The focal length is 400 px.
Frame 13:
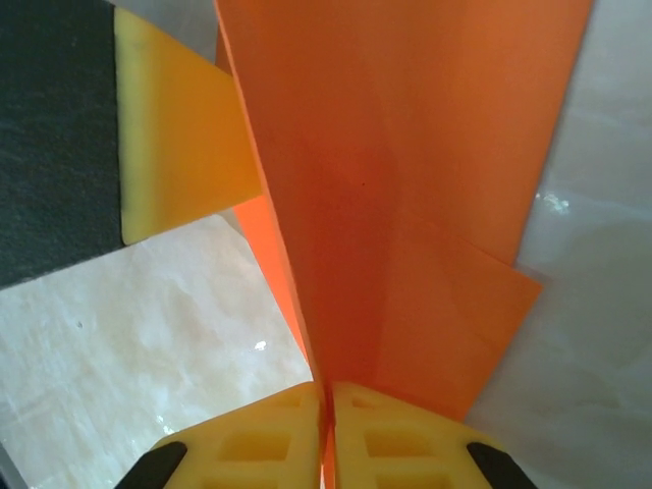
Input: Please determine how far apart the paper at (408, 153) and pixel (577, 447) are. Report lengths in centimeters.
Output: 7.0cm.
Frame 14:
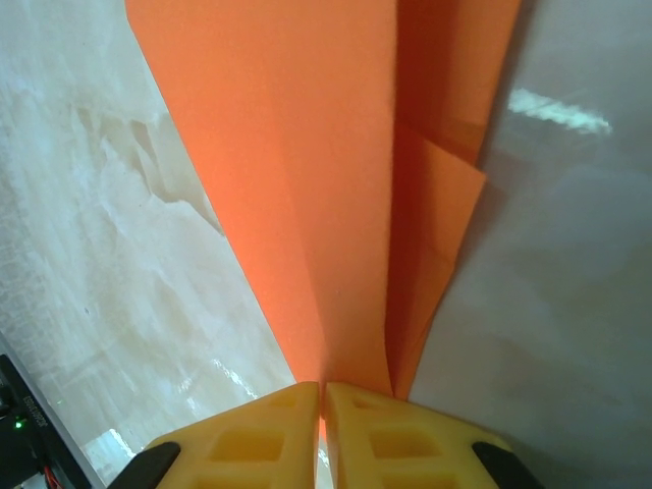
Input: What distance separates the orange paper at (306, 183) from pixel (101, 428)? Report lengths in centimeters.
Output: 24.6cm.
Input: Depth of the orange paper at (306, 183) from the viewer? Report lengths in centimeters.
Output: 7.6cm.
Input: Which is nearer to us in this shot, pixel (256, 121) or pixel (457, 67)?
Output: Pixel (457, 67).
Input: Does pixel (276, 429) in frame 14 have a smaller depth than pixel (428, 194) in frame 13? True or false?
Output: True.
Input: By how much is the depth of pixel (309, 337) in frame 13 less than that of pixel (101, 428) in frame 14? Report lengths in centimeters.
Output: 14.2cm.
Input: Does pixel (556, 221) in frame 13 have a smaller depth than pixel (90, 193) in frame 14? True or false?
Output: True.
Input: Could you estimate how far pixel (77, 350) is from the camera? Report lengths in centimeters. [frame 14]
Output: 22.5cm.
